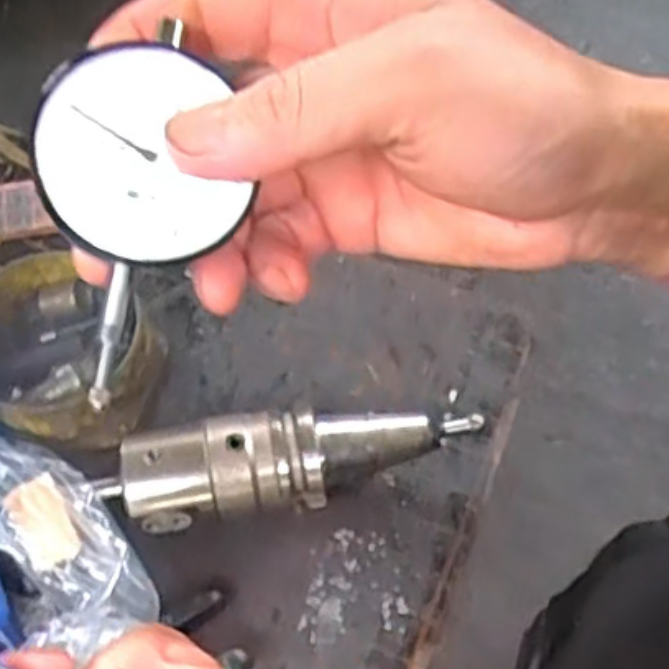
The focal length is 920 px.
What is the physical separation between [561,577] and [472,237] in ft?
3.652

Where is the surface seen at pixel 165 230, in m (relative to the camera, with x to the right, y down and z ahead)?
(-0.043, -0.026, 0.234)

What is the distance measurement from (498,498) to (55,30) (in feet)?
4.010

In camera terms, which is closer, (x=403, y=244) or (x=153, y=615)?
(x=403, y=244)

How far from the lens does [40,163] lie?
0.222 metres

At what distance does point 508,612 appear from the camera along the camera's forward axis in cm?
127.7

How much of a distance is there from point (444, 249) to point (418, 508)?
1.040ft

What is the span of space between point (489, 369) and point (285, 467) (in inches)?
6.27

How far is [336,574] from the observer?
1.782 ft

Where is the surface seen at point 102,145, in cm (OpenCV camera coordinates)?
(-5.8, -4.8, 23.2)

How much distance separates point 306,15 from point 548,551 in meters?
1.146

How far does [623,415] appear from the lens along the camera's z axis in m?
1.391

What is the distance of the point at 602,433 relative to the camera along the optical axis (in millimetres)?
1386

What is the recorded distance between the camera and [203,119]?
226mm

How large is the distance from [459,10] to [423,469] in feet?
1.262

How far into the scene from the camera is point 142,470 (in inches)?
20.52

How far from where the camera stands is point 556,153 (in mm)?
222

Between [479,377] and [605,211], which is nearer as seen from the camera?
[605,211]

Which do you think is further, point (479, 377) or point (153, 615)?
point (479, 377)

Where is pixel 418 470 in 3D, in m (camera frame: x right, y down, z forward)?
(0.052, 0.085, 0.570)

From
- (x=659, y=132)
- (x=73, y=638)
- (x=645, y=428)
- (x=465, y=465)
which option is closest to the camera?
(x=659, y=132)

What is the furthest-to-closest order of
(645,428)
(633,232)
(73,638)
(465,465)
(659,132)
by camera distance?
(645,428)
(465,465)
(73,638)
(633,232)
(659,132)

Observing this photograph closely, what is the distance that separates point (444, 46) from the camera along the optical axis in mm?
211
